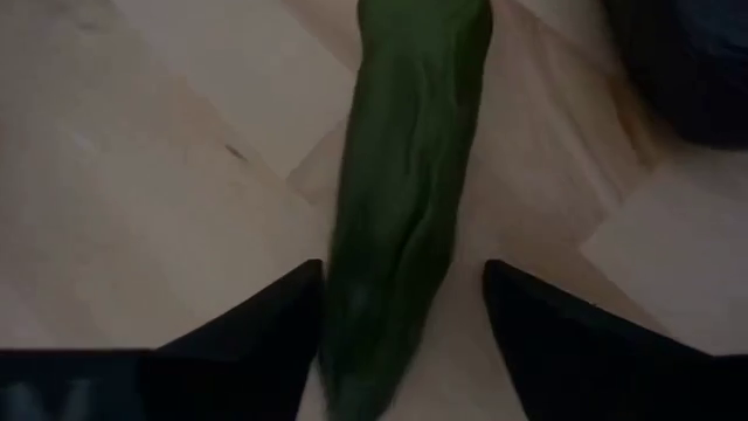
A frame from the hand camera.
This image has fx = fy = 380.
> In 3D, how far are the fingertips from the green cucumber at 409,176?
approximately 0.033 meters
